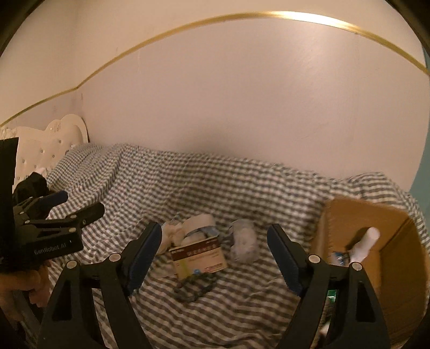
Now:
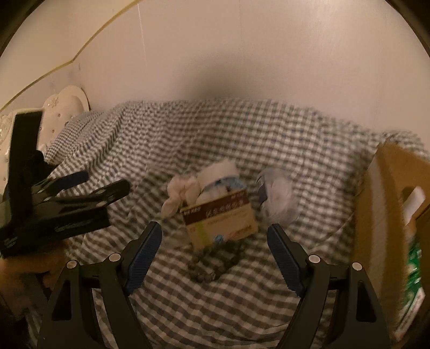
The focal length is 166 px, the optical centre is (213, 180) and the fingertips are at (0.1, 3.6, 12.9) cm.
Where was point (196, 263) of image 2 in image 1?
[180, 288]
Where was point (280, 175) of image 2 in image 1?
[247, 225]
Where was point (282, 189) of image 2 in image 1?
[248, 235]
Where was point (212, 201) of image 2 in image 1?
[193, 244]
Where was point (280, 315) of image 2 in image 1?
[241, 327]
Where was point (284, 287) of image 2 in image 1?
[245, 308]
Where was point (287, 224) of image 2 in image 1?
[251, 262]
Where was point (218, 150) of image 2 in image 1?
[201, 201]
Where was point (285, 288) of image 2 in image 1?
[247, 308]
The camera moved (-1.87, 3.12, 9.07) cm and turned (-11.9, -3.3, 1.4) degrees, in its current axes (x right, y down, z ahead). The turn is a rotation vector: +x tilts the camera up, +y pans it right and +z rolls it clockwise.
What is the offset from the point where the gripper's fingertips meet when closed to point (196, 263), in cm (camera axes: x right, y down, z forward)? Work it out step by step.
In image 1: (180, 288)
Lens distortion: too large to triangulate
Depth ≈ 22.4 cm
Right of the camera ≈ -2.6 cm
Down from the camera ≈ 12.4 cm
Offset = (right, down, depth) - fingertips = (-2.6, 12.4, 22.4) - (0.1, 3.6, 12.9) = (-2.7, 8.8, 9.5) cm
Would closing now pinch that exact spot? no
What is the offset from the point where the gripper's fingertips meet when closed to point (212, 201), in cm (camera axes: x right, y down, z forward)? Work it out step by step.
In image 1: (193, 244)
Lens distortion: small
With the camera's turn undone = (193, 244) rotated by (11.9, 3.3, -1.4) degrees = (205, 207)
Disparity in x = 205 - 212 = -7 px, too small to triangulate
Depth ≈ 23.7 cm
Right of the camera = (x - centre x) · depth / focal length = (212 - 213) · 23.7 / 166 = -0.1 cm
Down from the camera = (y - centre y) · depth / focal length = (201 - 180) · 23.7 / 166 = 3.0 cm
Offset = (right, down, depth) - fingertips = (-0.1, 3.0, 23.7) - (0.1, 3.6, 12.9) = (-0.2, -0.6, 10.8) cm
Would closing now pinch that exact spot? no
